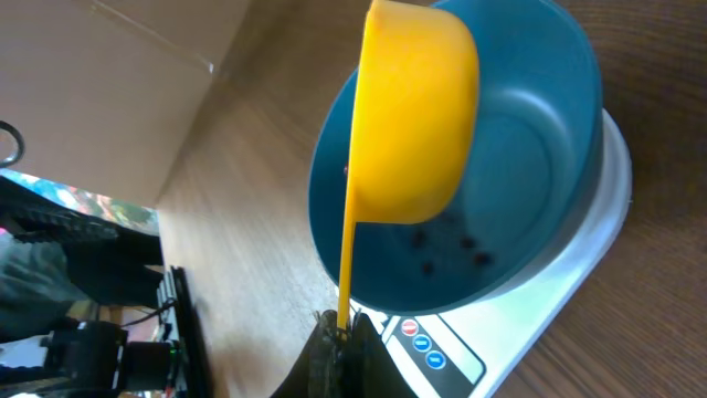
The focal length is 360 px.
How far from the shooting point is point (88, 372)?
0.40 meters

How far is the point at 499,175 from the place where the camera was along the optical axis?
0.22 meters

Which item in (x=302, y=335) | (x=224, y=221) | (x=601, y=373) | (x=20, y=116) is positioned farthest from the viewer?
(x=20, y=116)

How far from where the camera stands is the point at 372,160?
94 millimetres

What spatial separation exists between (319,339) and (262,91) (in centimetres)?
60.9

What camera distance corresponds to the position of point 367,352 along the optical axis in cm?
6.9

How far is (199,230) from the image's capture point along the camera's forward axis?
0.65m

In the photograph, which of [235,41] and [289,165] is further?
[235,41]

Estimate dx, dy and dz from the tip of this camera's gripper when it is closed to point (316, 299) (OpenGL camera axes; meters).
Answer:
(-0.034, -0.067, -0.267)

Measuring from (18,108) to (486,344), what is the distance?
97.0cm

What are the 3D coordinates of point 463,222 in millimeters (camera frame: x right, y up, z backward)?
(71, -15, -225)

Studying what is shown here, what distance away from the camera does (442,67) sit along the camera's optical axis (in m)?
0.10

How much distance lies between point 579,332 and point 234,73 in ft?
2.52

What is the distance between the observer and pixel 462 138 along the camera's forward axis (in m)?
0.10

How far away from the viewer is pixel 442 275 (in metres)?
0.22

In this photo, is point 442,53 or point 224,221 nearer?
point 442,53

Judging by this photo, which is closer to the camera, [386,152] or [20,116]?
[386,152]

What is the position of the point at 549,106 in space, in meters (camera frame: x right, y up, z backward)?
(0.107, 0.049, -0.192)

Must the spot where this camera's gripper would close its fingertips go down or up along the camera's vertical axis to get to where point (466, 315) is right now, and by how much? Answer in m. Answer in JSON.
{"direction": "down", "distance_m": 0.037}

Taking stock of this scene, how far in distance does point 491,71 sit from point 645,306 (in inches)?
5.86

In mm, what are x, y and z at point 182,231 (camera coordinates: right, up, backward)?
(-339, -67, -722)

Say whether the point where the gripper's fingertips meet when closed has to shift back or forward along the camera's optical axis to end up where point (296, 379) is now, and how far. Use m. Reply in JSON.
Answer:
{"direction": "back", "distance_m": 0.035}

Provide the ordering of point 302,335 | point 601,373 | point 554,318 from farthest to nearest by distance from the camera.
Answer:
point 302,335 > point 554,318 > point 601,373

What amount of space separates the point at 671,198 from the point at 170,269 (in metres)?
0.69

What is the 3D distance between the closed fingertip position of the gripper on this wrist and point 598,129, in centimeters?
10.9

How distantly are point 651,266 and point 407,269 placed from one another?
0.413 ft

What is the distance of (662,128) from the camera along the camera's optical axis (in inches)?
7.62
